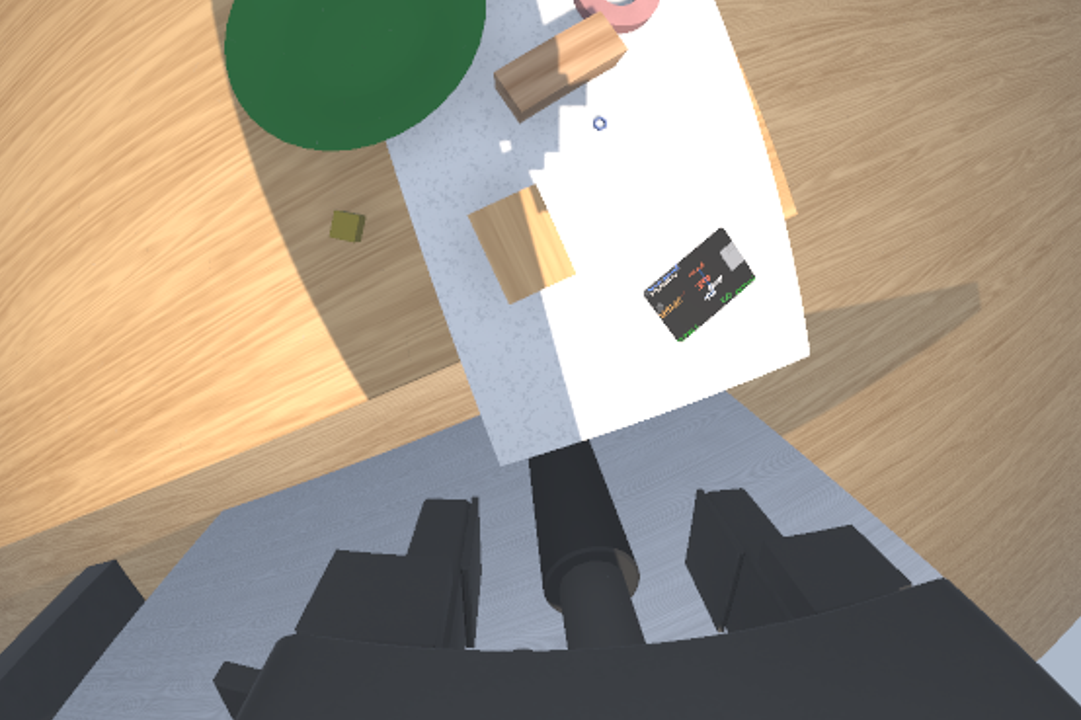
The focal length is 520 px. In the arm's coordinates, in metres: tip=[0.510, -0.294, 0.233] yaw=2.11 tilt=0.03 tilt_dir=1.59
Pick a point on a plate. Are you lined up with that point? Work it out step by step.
Plate: at (354, 28)
Going straight down, the gripper lands at: (529, 317)
Offset right in the picture ≈ -0.137 m
Offset up in the picture ≈ 0.229 m
Picture right, in the arm's axes = (cos(yaw), sin(yaw)) = (cos(2.11), sin(2.11)) = (-0.513, 0.858)
Picture up, in the arm's axes = (-sin(yaw), cos(yaw)) = (-0.858, -0.513)
Move = offset right × picture right + offset up × picture up = -0.137 × (-0.513, 0.858) + 0.229 × (-0.858, -0.513) = (-0.126, -0.235) m
Target = tip + move = (0.510, -0.294) + (-0.126, -0.235) = (0.384, -0.529) m
Distance to move = √((-0.126)² + (-0.235)²) = 0.267 m
Lined up (within 0.02 m)? 0.267 ≥ 0.02, so no
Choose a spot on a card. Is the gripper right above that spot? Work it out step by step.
Card: at (699, 285)
Going straight down, the gripper lands at: (529, 317)
Offset right in the picture ≈ 0.136 m
Offset up in the picture ≈ 0.026 m
Picture right, in the arm's axes = (cos(yaw), sin(yaw)) = (cos(2.11), sin(2.11)) = (-0.513, 0.858)
Picture up, in the arm's axes = (-sin(yaw), cos(yaw)) = (-0.858, -0.513)
Move = offset right × picture right + offset up × picture up = 0.136 × (-0.513, 0.858) + 0.026 × (-0.858, -0.513) = (-0.092, 0.103) m
Target = tip + move = (0.510, -0.294) + (-0.092, 0.103) = (0.418, -0.191) m
Distance to move = √((-0.092)² + 0.103²) = 0.138 m
Lined up (within 0.02 m)? 0.138 ≥ 0.02, so no
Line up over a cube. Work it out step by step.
Cube: at (348, 225)
Going straight down, the gripper lands at: (529, 317)
Offset right in the picture ≈ -0.133 m
Offset up in the picture ≈ 0.072 m
Picture right, in the arm's axes = (cos(yaw), sin(yaw)) = (cos(2.11), sin(2.11)) = (-0.513, 0.858)
Picture up, in the arm's axes = (-sin(yaw), cos(yaw)) = (-0.858, -0.513)
Move = offset right × picture right + offset up × picture up = -0.133 × (-0.513, 0.858) + 0.072 × (-0.858, -0.513) = (0.006, -0.151) m
Target = tip + move = (0.510, -0.294) + (0.006, -0.151) = (0.516, -0.445) m
Distance to move = √(0.006² + (-0.151)²) = 0.151 m
Lined up before the move (within 0.02 m)? 0.151 ≥ 0.02, so no
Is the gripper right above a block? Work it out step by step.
Block: at (521, 244)
Going straight down, the gripper lands at: (529, 317)
Offset right in the picture ≈ -0.008 m
Offset up in the picture ≈ 0.060 m
Picture right, in the arm's axes = (cos(yaw), sin(yaw)) = (cos(2.11), sin(2.11)) = (-0.513, 0.858)
Picture up, in the arm's axes = (-sin(yaw), cos(yaw)) = (-0.858, -0.513)
Move = offset right × picture right + offset up × picture up = -0.008 × (-0.513, 0.858) + 0.060 × (-0.858, -0.513) = (-0.047, -0.038) m
Target = tip + move = (0.510, -0.294) + (-0.047, -0.038) = (0.463, -0.332) m
Distance to move = √((-0.047)² + (-0.038)²) = 0.060 m
Lined up (within 0.02 m)? 0.060 ≥ 0.02, so no
